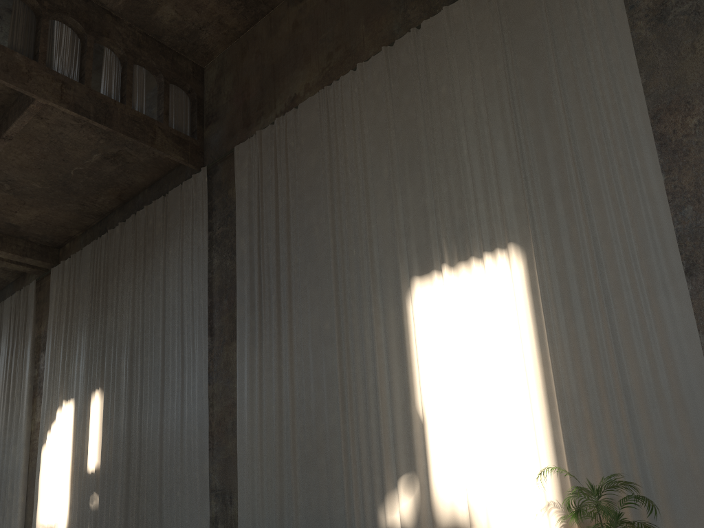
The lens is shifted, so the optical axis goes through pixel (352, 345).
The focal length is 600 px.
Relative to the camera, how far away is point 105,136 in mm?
13233

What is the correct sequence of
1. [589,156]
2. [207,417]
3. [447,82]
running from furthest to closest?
[207,417] → [447,82] → [589,156]

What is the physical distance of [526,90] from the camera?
8.34 metres

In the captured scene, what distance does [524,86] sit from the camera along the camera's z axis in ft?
27.5

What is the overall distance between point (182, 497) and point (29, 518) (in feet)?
24.9

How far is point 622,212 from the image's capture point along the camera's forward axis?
720cm

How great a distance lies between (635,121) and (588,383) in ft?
10.5

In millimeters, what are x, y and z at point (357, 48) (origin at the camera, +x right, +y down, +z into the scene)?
(106, -5404, 10984)

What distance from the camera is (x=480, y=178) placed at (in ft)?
28.2

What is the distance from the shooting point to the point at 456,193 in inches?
348

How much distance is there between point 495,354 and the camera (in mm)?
8064

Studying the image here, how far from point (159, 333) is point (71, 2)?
6856mm

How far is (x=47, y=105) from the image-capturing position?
12.2m

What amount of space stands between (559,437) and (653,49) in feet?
16.1

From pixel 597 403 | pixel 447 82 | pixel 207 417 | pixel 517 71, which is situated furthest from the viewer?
pixel 207 417

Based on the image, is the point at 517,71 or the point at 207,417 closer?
the point at 517,71

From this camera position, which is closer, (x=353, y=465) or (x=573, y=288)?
(x=573, y=288)

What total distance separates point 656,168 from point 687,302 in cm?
166

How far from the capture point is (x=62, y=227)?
56.0 ft

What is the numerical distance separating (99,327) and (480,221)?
10.9 meters

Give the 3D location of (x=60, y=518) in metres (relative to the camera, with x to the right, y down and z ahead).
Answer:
(-7.40, 4.39, 15.31)

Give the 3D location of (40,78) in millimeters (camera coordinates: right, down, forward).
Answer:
(-5756, -4929, 11153)
